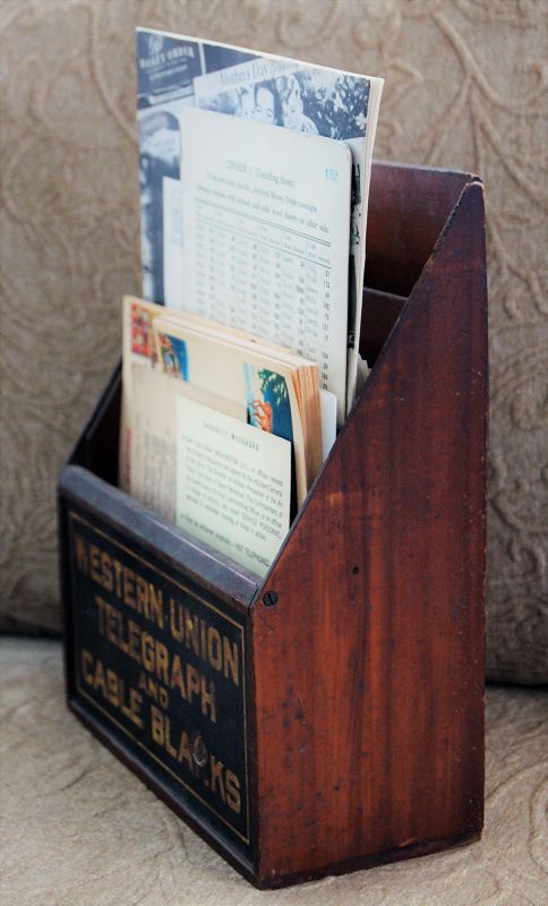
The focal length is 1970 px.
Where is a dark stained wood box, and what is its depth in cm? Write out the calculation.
Pixel: (336, 605)
Opposite edges: (223, 854), (467, 174)
Span in pixels = √((467 - 223)² + (854 - 174)²) = 722 px
Actual span ≈ 28.8 cm
Distance from the camera = focal length · actual span / span in pixels = 1970 · 28.8 / 722 = 78.6 cm
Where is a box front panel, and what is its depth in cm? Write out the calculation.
Pixel: (162, 675)
Opposite edges: (80, 509), (247, 855)
Span in pixels = √((247 - 80)² + (855 - 509)²) = 384 px
Actual span ≈ 16.4 cm
Distance from the camera = focal length · actual span / span in pixels = 1970 · 16.4 / 384 = 84.1 cm
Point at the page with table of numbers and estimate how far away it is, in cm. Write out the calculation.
Pixel: (267, 234)
Opposite edges: (222, 114), (340, 422)
Span in pixels = √((340 - 222)² + (422 - 114)²) = 330 px
Actual span ≈ 13.5 cm
Distance from the camera = focal length · actual span / span in pixels = 1970 · 13.5 / 330 = 80.6 cm
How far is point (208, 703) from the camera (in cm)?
80.4
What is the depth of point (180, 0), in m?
0.92
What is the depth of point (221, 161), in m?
0.83
